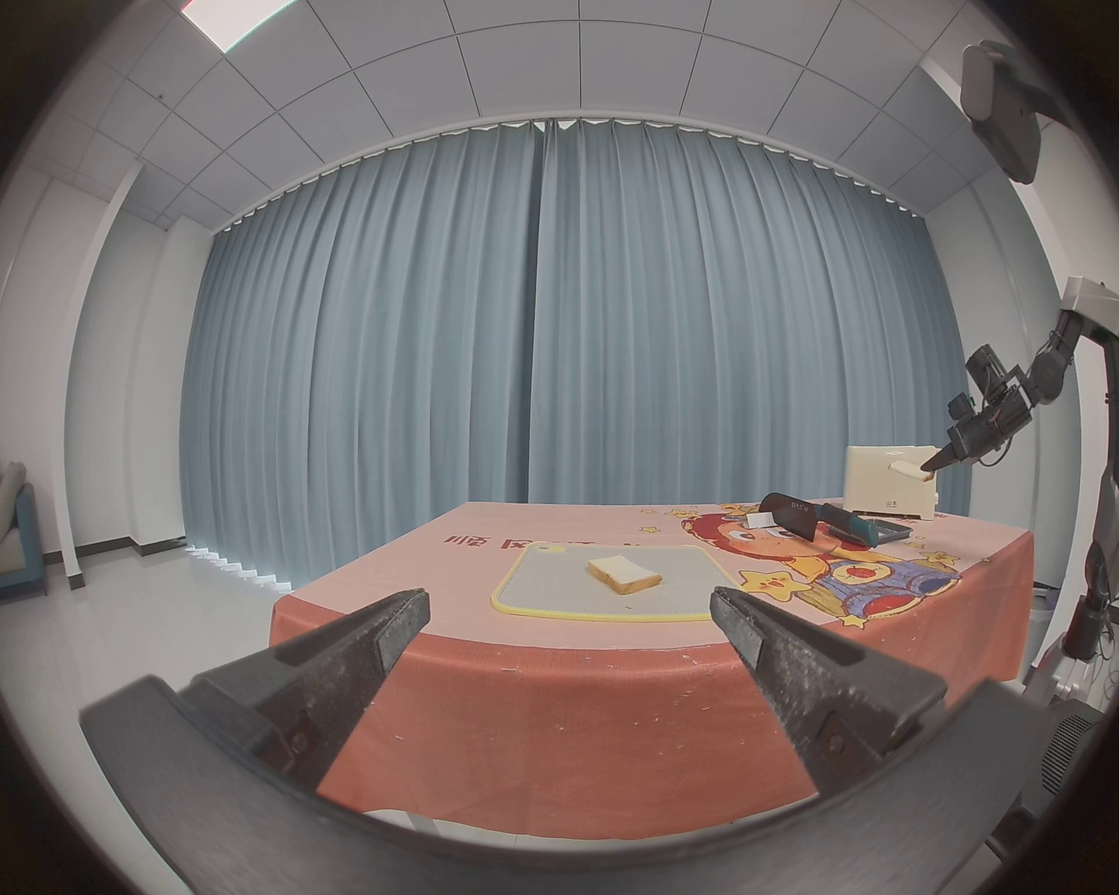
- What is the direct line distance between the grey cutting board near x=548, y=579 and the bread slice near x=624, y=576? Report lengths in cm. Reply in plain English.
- My estimate is 8.3 cm.
